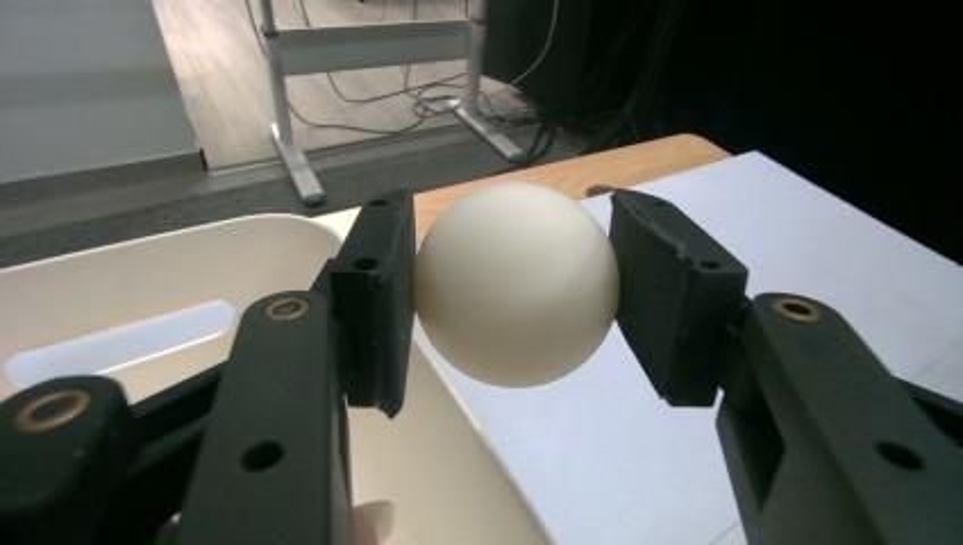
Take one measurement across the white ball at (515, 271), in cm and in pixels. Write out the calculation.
True size ≈ 4.5 cm
Opposite edges: (515, 185), (515, 384)
Apparent size = 384 - 185 = 199 px
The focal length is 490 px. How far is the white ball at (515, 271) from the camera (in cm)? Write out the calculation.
Distance from the camera = focal length × true size / apparent size = 490 × 4.5 / 199 = 11.1 cm
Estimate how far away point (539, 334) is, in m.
0.102
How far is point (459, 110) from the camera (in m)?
2.195
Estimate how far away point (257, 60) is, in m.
2.458
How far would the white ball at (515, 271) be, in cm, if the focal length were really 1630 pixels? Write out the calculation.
Distance from the camera = focal length × true size / apparent size = 1630 × 4.5 / 199 = 36.9 cm
